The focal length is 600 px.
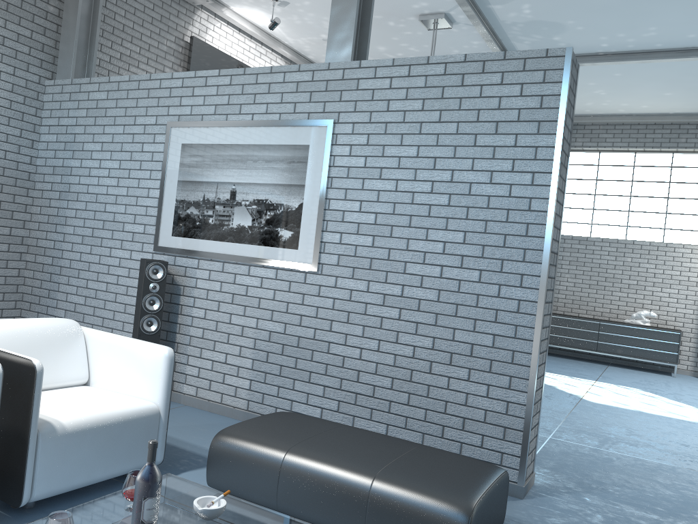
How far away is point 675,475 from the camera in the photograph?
4.07 m

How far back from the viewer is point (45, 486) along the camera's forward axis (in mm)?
2525

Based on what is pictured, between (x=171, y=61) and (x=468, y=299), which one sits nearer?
(x=468, y=299)

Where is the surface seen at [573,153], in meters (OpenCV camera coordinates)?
(3.88, -1.88, 10.44)

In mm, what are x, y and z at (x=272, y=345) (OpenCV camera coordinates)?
(-527, 574, 4155)

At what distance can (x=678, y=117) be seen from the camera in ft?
30.7

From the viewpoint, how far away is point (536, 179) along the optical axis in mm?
3378

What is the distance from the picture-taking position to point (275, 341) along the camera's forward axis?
414 cm

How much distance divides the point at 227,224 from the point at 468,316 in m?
1.88

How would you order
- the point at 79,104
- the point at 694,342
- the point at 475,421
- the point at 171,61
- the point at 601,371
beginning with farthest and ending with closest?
the point at 694,342 → the point at 601,371 → the point at 171,61 → the point at 79,104 → the point at 475,421

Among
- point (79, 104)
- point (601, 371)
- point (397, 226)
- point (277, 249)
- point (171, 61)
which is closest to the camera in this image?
point (397, 226)

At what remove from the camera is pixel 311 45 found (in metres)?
8.11

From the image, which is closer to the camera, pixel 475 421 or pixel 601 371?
pixel 475 421

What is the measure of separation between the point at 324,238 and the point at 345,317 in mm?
541

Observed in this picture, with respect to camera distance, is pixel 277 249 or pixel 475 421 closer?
pixel 475 421

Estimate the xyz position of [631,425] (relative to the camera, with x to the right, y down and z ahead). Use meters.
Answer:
(2.54, 1.47, 5.44)

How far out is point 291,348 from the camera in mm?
4081

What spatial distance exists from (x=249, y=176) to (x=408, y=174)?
121cm

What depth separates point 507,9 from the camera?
6359 mm

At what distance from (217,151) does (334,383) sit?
189cm

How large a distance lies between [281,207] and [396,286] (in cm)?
101

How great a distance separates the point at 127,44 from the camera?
6.18 m

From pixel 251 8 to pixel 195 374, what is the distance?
462 cm
